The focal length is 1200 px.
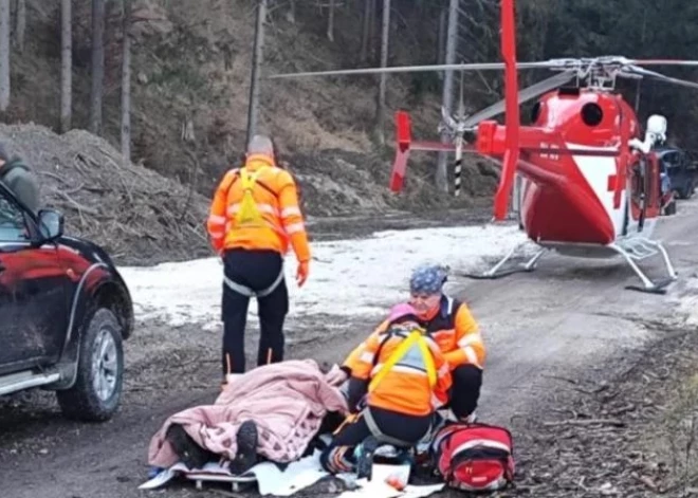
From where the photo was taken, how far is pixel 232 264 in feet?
29.8

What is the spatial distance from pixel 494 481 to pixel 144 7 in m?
33.2

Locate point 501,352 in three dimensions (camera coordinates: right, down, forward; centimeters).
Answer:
(146, 99, 1148)

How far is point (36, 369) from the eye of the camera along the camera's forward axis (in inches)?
307

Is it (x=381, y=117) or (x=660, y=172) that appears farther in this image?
(x=381, y=117)

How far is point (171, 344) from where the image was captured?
1164 centimetres

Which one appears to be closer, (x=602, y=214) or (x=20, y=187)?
(x=20, y=187)

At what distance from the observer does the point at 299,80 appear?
139ft

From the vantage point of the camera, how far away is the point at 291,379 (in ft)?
24.7

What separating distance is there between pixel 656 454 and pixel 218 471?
2.52m

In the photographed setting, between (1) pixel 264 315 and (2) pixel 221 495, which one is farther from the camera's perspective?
(1) pixel 264 315

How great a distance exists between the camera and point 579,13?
4606cm

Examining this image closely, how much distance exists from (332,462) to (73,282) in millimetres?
2395

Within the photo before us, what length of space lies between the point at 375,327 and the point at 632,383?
3484mm

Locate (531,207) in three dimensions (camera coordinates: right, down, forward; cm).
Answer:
(259, -59, 1708)

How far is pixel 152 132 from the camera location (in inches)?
1334

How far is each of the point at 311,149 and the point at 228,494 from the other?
99.3 feet

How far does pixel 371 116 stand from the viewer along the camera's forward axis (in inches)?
1655

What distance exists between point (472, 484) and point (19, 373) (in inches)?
117

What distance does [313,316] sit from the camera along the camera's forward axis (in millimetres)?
13508

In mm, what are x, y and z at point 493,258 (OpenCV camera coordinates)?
(2306, 152, 19203)

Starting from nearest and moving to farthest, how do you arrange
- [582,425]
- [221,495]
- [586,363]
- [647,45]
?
[221,495]
[582,425]
[586,363]
[647,45]

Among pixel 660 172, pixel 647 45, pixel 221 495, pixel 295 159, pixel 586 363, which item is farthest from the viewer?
pixel 647 45
